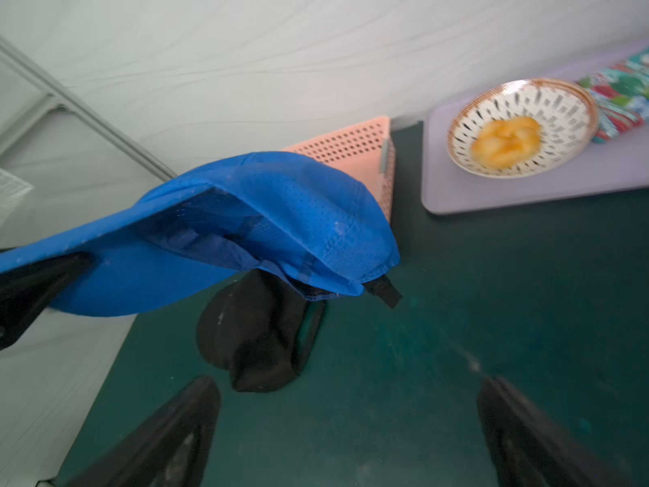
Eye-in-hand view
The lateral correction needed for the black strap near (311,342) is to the left.
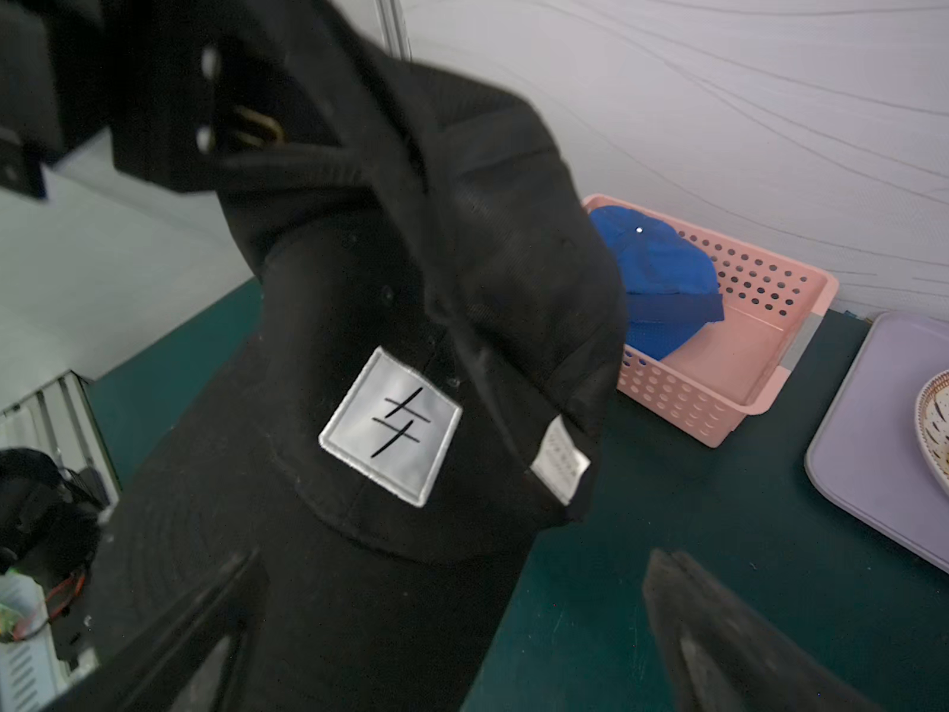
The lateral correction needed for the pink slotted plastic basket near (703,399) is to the right.
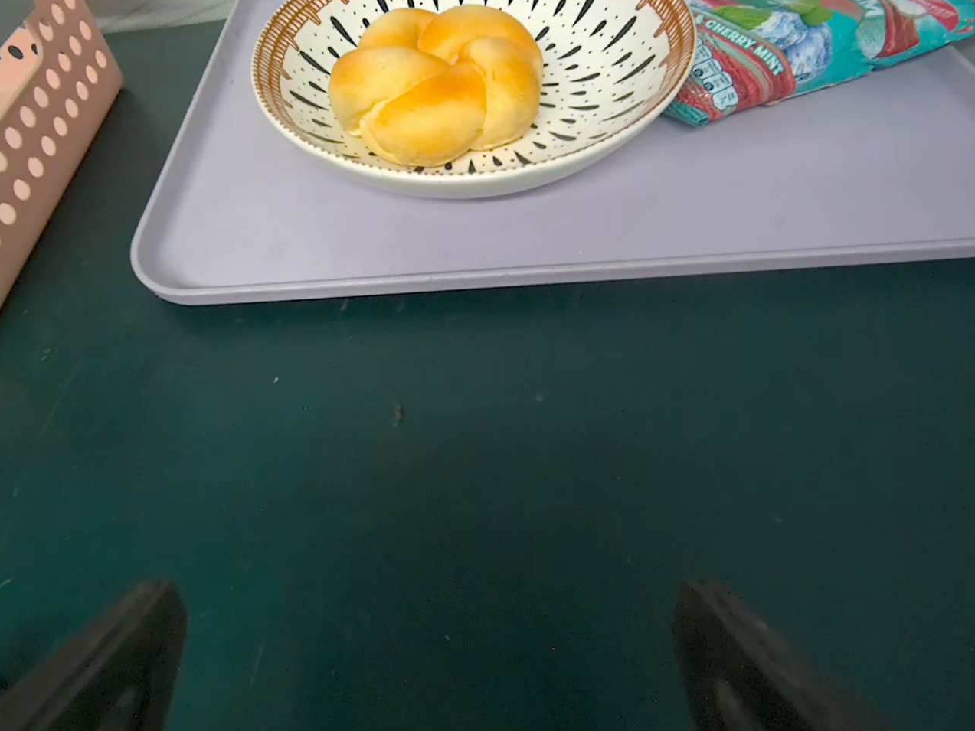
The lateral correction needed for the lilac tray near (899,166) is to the right.
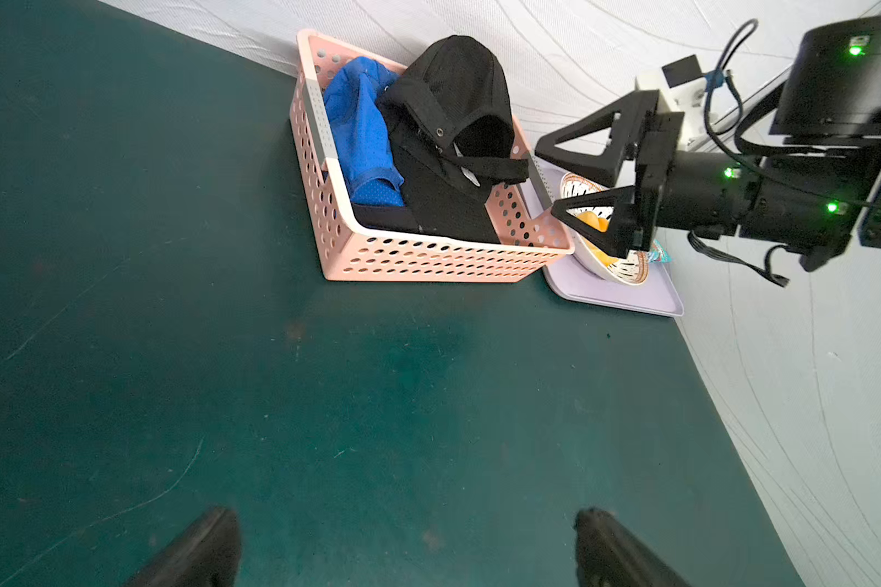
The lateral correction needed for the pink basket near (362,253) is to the left.
